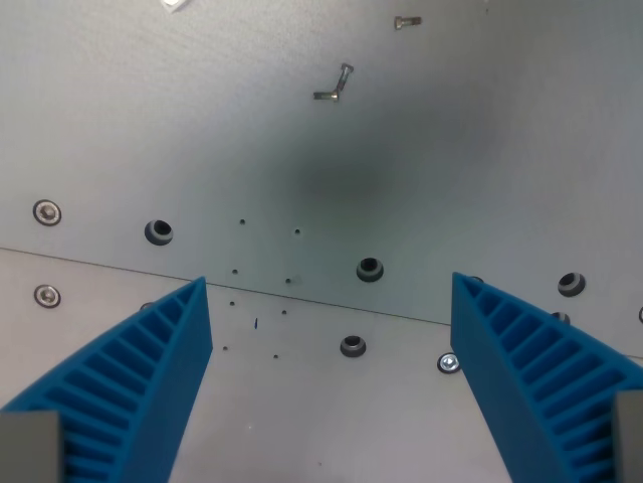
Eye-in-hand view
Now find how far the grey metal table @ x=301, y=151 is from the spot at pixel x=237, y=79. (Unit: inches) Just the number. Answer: 2.2
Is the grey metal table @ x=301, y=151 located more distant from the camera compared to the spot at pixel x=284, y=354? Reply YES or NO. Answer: NO.
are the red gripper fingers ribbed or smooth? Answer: They're blue, not red, and ribbed.
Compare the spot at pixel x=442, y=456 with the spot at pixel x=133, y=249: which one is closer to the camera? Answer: spot at pixel x=133, y=249
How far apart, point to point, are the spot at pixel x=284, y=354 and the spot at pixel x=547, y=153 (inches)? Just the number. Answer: 8.5
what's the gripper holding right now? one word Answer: Nothing
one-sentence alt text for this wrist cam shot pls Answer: A blue ribbed two-finger gripper hovers over a grey surface with holes and a few small screws on it.
